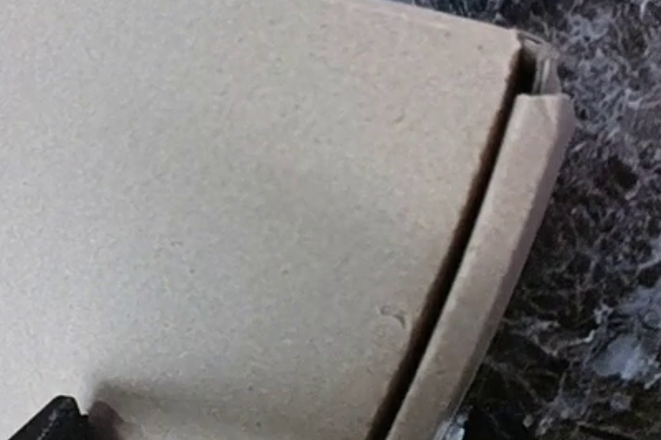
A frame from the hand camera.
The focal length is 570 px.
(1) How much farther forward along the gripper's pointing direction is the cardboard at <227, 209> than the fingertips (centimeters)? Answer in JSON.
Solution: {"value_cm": 0.7}
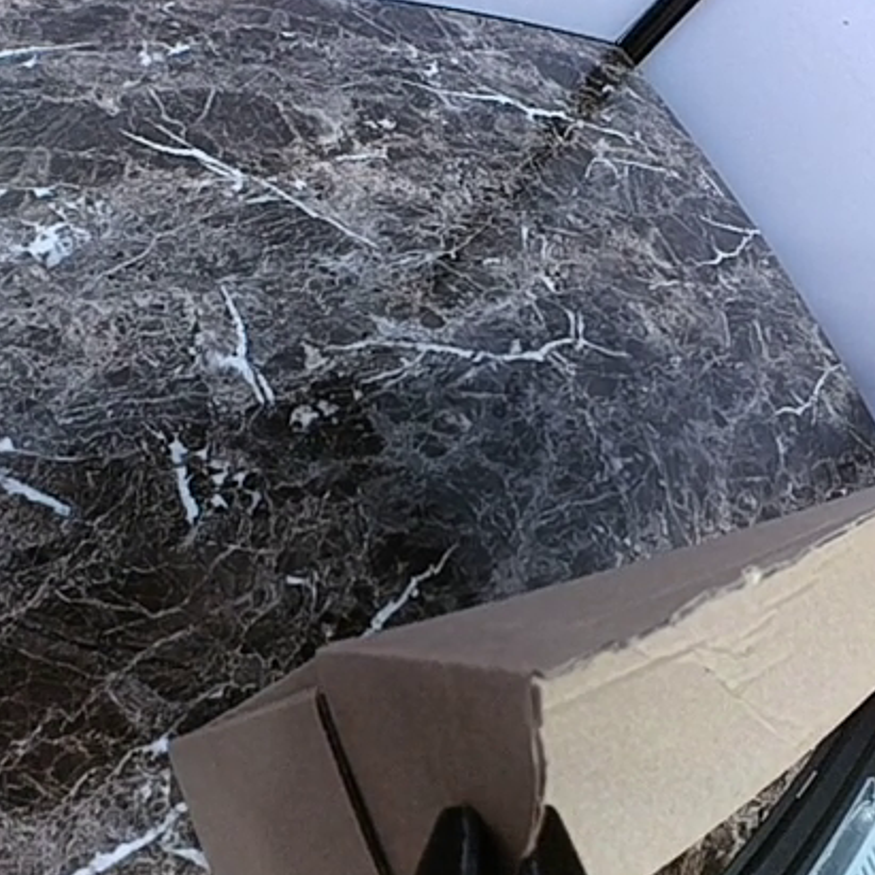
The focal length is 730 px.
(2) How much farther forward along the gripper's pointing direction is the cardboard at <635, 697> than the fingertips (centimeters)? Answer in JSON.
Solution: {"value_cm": 4.9}
